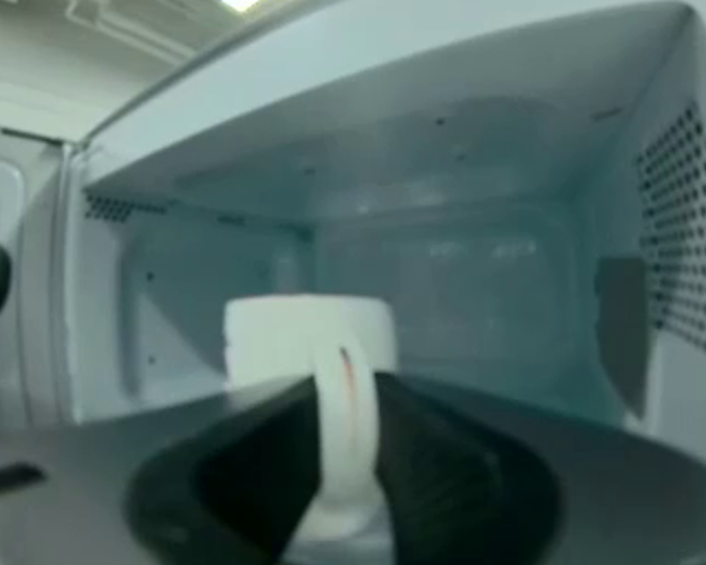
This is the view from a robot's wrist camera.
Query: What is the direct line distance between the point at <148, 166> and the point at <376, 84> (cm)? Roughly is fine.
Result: Straight line: 12cm.
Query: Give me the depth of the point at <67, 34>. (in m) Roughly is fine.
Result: Maybe 1.84m.
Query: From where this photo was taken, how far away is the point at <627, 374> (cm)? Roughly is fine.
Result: 14cm or so.
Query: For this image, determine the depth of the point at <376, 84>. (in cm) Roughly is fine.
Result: Looks like 8cm.
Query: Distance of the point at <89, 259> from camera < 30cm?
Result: Yes
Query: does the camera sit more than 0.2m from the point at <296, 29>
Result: No
